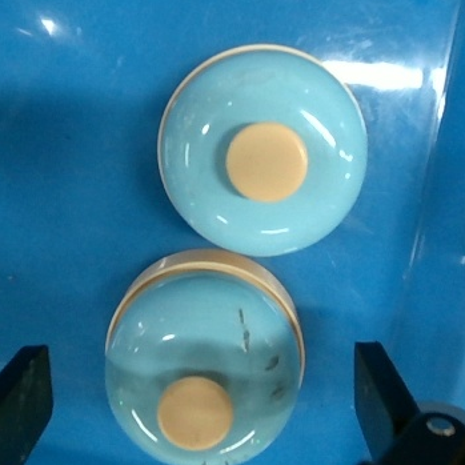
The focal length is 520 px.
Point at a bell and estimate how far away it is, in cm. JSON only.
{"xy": [263, 151], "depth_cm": 12.6}
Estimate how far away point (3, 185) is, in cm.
17.3
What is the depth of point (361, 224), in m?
0.172
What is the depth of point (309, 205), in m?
0.136
